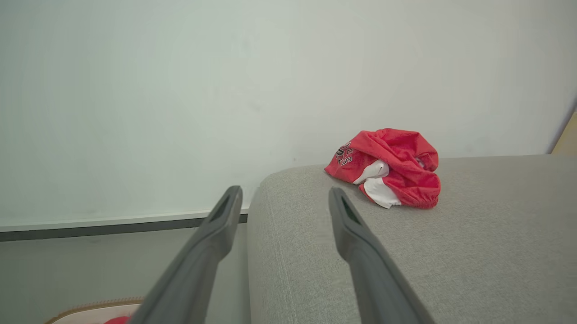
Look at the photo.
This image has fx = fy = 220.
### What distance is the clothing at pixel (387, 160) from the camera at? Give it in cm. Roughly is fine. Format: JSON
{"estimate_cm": 34}

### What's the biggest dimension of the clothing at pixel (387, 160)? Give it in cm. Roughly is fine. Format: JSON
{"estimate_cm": 20}

